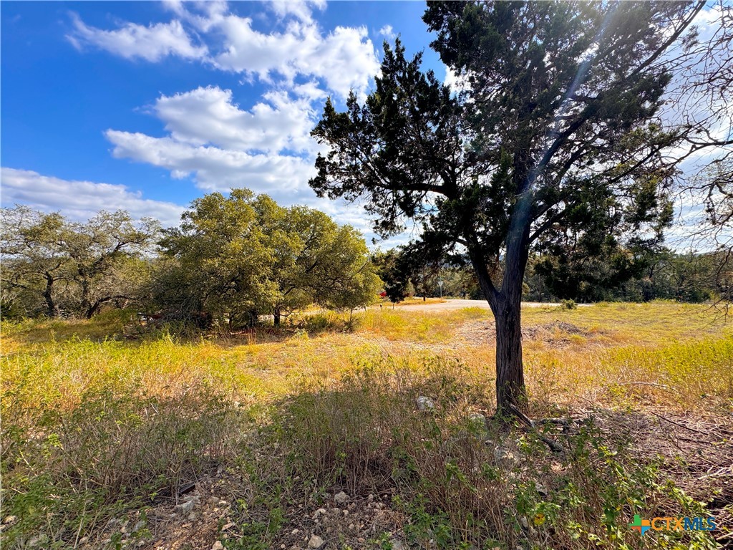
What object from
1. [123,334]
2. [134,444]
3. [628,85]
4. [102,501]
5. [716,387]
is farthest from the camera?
[123,334]

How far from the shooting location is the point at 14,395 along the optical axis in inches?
132

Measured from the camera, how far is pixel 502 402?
4098 mm

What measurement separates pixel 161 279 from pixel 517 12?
45.1 ft

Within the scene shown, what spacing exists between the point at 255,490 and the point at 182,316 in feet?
35.6

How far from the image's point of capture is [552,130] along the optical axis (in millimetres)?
3707

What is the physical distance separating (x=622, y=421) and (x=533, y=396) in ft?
4.81

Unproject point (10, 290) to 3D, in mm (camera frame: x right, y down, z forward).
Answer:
(-18129, 783, 13430)

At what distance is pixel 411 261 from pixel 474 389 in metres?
2.82

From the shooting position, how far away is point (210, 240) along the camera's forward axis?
1011 cm

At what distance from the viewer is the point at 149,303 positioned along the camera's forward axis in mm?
11383

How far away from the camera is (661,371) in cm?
511

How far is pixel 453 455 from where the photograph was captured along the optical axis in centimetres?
242

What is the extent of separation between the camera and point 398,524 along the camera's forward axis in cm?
216

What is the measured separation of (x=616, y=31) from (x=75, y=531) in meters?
7.26

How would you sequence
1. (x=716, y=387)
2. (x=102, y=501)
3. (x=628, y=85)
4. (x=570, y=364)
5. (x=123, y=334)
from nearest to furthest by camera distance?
(x=102, y=501) → (x=628, y=85) → (x=716, y=387) → (x=570, y=364) → (x=123, y=334)

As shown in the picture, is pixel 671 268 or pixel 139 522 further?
pixel 671 268

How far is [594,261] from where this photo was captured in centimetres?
370

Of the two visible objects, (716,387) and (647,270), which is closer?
(647,270)

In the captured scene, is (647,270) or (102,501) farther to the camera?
(647,270)

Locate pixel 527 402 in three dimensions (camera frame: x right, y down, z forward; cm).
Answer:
(246, 195, 404)

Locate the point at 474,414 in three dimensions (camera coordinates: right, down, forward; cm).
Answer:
(152, 197, 373)

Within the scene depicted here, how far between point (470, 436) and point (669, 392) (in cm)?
428
